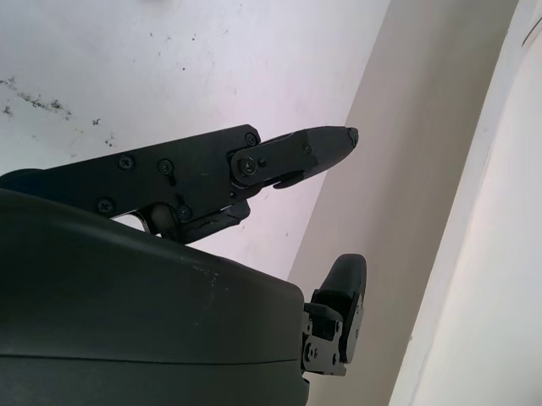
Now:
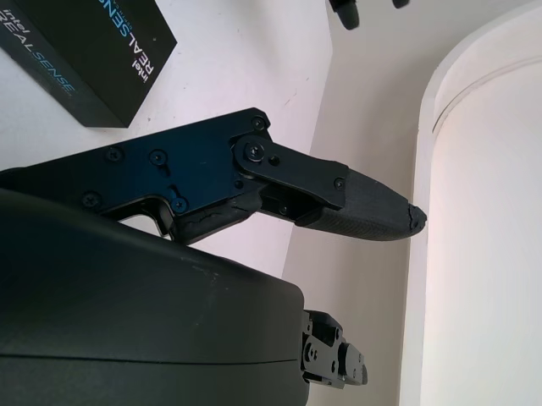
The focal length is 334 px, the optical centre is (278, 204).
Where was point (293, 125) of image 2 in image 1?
[356, 25]
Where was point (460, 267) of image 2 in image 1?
[517, 200]
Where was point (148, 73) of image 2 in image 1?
out of view
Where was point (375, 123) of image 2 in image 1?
[455, 28]
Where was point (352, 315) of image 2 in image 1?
[390, 232]
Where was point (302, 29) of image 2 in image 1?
out of view
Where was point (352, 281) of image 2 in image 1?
[396, 200]
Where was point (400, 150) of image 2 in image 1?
[478, 64]
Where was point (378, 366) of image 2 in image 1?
[408, 282]
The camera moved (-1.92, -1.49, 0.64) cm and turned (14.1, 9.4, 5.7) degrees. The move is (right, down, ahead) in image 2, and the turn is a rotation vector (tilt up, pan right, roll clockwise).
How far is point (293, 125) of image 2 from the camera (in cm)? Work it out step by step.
Same point in image 1: (356, 25)
Lens distortion: small
Without the rotation = (356, 25) rotated by (-14.1, -9.4, -5.7) degrees = (283, 119)
Parallax in x = 283 - 293 = -10 px
Pixels from centre = 283 - 278 = 5 px
Depth = (focal length * move right - pixels from centre * move ahead) / parallax = (334 * (-1.92) - 5 * 0.64) / (-10) = (-641.28 - 3.2) / (-10) = -644.48 / (-10) = 64.4 cm
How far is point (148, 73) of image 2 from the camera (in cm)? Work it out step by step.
Same point in image 1: out of view, so can't triangulate
Estimated depth ~ 23.8 cm
